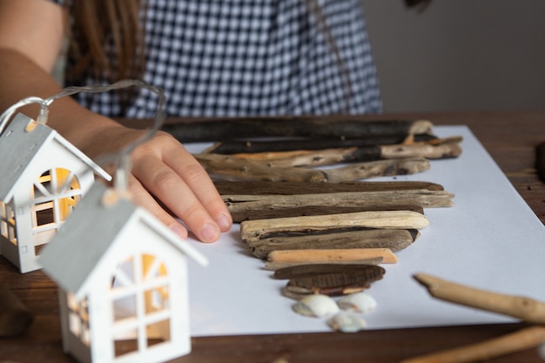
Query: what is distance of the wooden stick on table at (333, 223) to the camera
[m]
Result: Somewhere near 0.666 meters.
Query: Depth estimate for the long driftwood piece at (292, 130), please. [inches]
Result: Depth: 33.9 inches.
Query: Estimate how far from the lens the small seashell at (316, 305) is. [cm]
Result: Roughly 58.3 centimeters.
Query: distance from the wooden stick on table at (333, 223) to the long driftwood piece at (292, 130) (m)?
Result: It's about 0.207 meters.
